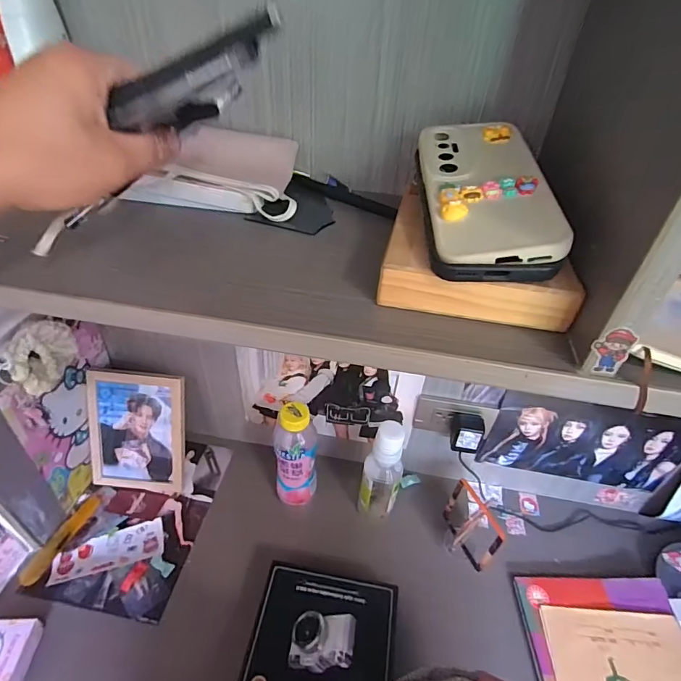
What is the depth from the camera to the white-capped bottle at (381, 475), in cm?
65.1
